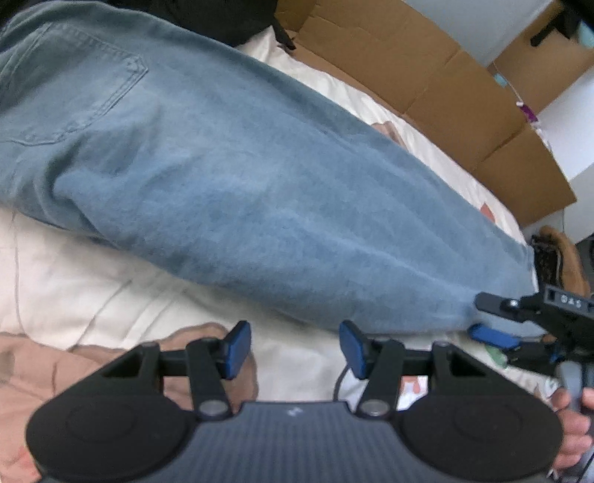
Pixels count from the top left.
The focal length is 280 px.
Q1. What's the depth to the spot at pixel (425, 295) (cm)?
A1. The z-distance from the camera to the spot at pixel (425, 295) is 21.4 cm.

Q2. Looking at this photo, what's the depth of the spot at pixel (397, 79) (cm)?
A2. The distance between the lens and the spot at pixel (397, 79) is 43.9 cm.

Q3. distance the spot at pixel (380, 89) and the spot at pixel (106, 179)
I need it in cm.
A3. The Euclidean distance from the spot at pixel (380, 89) to the spot at pixel (106, 179) measures 53.3 cm.

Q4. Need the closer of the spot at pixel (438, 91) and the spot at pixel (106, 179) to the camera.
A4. Of the spot at pixel (438, 91) and the spot at pixel (106, 179), the one in front from the camera's view is the spot at pixel (106, 179).

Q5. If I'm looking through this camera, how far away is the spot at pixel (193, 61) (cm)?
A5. As far as I can tell, the spot at pixel (193, 61) is 20.9 cm from the camera.

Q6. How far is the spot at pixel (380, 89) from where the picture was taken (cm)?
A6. The distance from the camera to the spot at pixel (380, 89) is 46.6 cm.

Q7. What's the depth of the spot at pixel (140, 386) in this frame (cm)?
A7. The camera depth at the spot at pixel (140, 386) is 6.4 cm.

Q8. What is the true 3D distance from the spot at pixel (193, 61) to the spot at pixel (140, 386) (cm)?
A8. The distance of the spot at pixel (193, 61) from the spot at pixel (140, 386) is about 28.2 cm.

